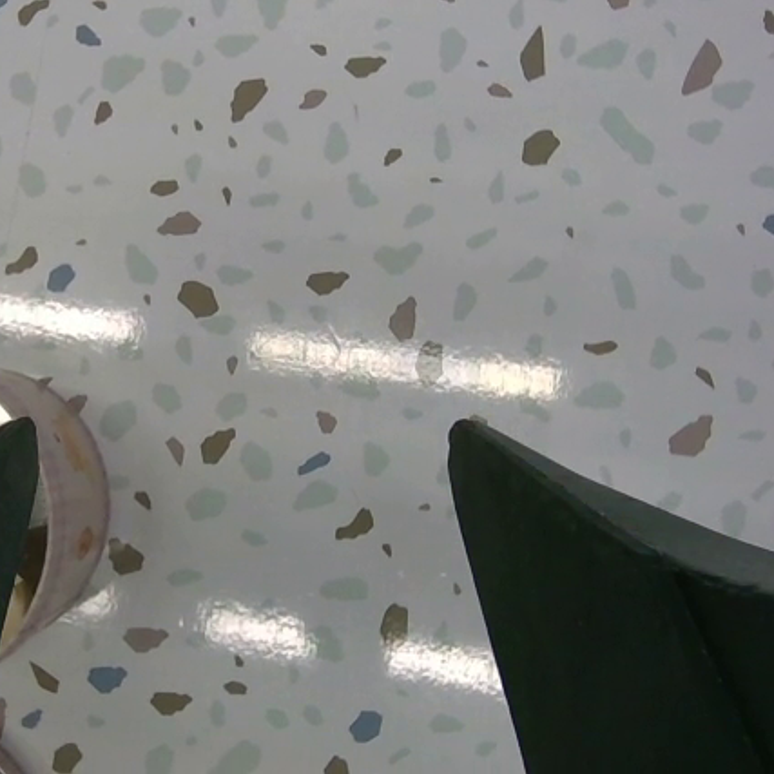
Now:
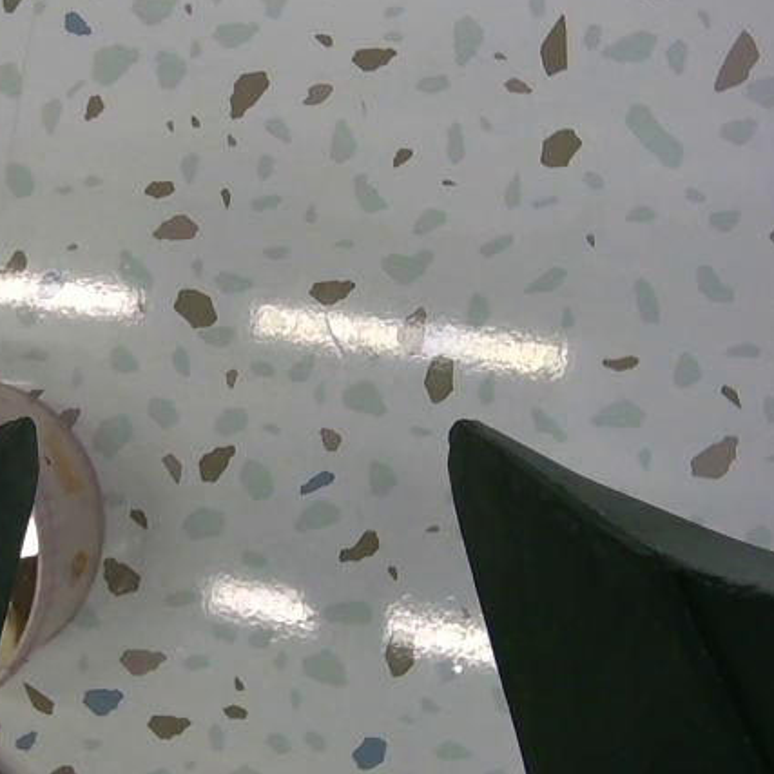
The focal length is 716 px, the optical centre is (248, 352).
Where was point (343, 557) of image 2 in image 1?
[339, 535]
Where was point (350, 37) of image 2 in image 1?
[343, 46]
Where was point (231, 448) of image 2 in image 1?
[231, 431]
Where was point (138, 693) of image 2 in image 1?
[141, 670]
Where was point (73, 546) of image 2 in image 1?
[80, 521]
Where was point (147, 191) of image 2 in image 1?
[153, 189]
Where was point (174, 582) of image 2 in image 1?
[177, 561]
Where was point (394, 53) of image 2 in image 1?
[384, 61]
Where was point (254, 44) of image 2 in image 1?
[253, 53]
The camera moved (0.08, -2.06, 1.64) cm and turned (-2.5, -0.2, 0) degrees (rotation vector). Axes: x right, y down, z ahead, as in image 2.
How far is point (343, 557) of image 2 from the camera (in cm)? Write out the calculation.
Match in image 1: (339, 535)
Lens distortion: small
With the camera's turn undone = (339, 535) rotated by (2.5, 0.2, 0) degrees = (341, 502)
Shift in y = 502 - 557 = -55 px
Pixels from centre = 502 - 352 = 150 px
Depth = (focal length * move down - pixels from centre * move ahead) / shift = (716 * (-2.06) - 150 * 1.64) / (-55) = (-1474.96 - 246) / (-55) = -1720.96 / (-55) = 31.3 cm
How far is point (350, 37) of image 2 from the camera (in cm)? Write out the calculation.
Match in image 1: (343, 46)
Lens distortion: small
With the camera's turn undone = (343, 46) rotated by (2.5, 0.2, 0) degrees = (347, 8)
Shift in y = 8 - 37 = -29 px
Pixels from centre = 8 - 352 = -344 px
Depth = (focal length * move down - pixels from centre * move ahead) / shift = (716 * (-2.06) - (-344) * 1.64) / (-29) = (-1474.96 - (-564.16)) / (-29) = -910.8 / (-29) = 31.4 cm
